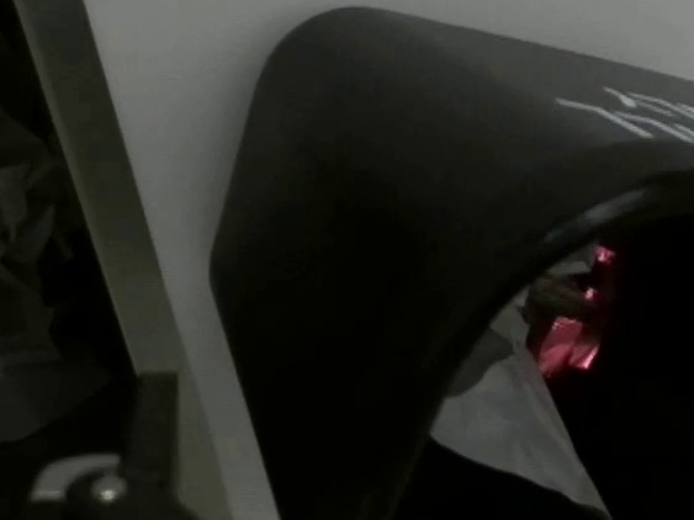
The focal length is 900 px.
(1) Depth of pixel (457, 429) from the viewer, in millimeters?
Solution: 293mm
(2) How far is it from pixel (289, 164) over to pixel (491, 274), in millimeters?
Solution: 99mm
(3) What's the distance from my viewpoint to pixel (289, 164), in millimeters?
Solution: 219mm
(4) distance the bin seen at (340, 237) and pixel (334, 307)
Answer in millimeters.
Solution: 15mm
